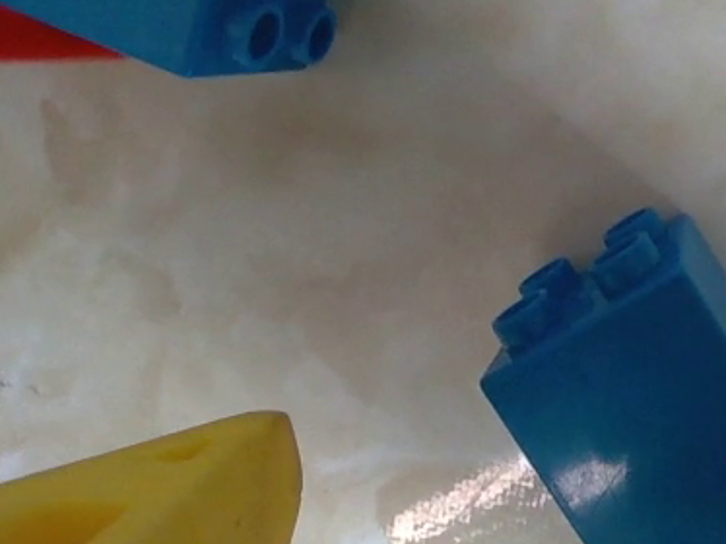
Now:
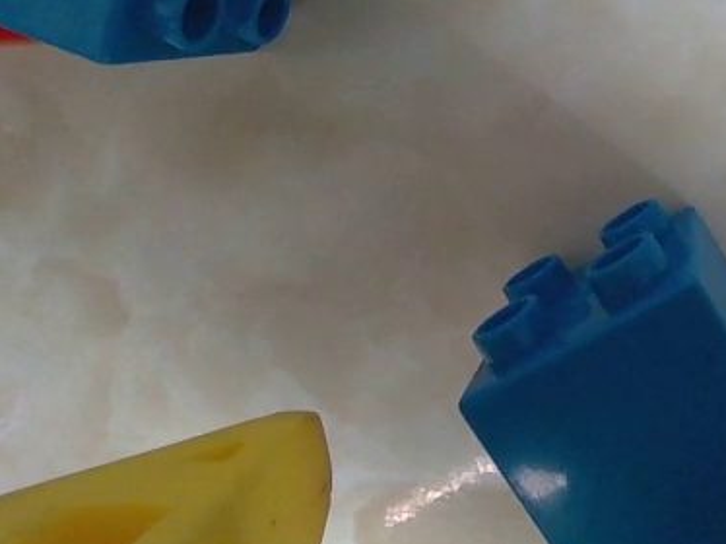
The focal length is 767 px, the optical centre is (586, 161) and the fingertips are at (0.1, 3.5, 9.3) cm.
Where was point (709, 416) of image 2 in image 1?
[699, 394]
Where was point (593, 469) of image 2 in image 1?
[600, 441]
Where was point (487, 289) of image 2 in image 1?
[504, 286]
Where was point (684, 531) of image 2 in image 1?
[680, 498]
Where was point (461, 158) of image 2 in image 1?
[481, 168]
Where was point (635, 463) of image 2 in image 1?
[636, 436]
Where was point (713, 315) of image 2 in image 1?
[700, 304]
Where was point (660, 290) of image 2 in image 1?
[653, 280]
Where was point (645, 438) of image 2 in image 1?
[644, 414]
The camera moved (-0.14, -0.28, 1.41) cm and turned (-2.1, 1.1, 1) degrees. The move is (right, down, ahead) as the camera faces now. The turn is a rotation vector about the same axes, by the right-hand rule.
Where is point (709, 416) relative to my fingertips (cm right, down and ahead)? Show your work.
In image 1: (699, 394)
Lens distortion: small
With the camera's turn undone = (699, 394) rotated by (2.1, -1.1, -1) degrees = (687, 361)
Shift in y = 361 - 416 = -55 px
Pixels from centre = 361 - 161 = 200 px
Depth = (focal length · move down - pixels from centre · move ahead) / shift = (767 · (-0.28) - 200 · 1.41) / (-55) = (-214.76 - 282) / (-55) = -496.76 / (-55) = 9.0 cm
Right of the camera = (x - centre x) · depth / focal length = (709 - 586) · 9.0 / 767 = 1.4 cm
Down from the camera = (y - centre y) · depth / focal length = (416 - 161) · 9.0 / 767 = 3.0 cm
From the fingertips = (right, down, depth) - fingertips = (1.4, 3.0, 9.0) - (0.1, 3.5, 9.3) = (1.3, -0.5, -0.3) cm
Between the fingers? yes
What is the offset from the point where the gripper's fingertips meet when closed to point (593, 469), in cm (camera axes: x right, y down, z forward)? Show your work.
In image 1: (600, 441)
Lens distortion: small
With the camera's turn undone = (600, 441) rotated by (2.1, -1.1, -1) degrees = (590, 409)
Shift in y = 409 - 469 = -60 px
Pixels from centre = 409 - 161 = 248 px
Depth = (focal length · move down - pixels from centre · move ahead) / shift = (767 · (-0.28) - 248 · 1.41) / (-60) = (-214.76 - 349.68) / (-60) = -564.44 / (-60) = 9.4 cm
Right of the camera = (x - centre x) · depth / focal length = (593 - 586) · 9.4 / 767 = 0.1 cm
Down from the camera = (y - centre y) · depth / focal length = (469 - 161) · 9.4 / 767 = 3.8 cm
From the fingertips = (right, down, depth) - fingertips = (0.1, 3.8, 9.4) - (0.1, 3.5, 9.3) = (0.0, 0.3, 0.1) cm
Between the fingers? yes
